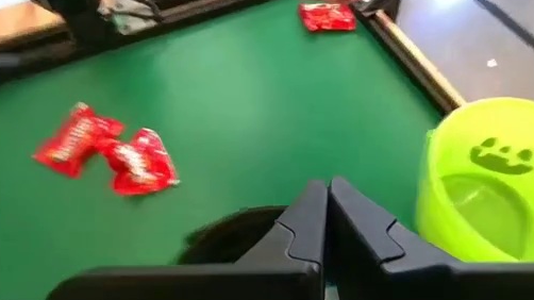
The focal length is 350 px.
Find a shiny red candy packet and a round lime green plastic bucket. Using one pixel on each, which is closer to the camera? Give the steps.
Shiny red candy packet: at (64, 153), depth ≈ 39.5 cm
Round lime green plastic bucket: at (526, 196), depth ≈ 33.9 cm
Depths: 33.9 < 39.5
Answer: round lime green plastic bucket
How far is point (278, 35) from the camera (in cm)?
51.0
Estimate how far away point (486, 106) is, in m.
0.299
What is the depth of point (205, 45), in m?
0.501
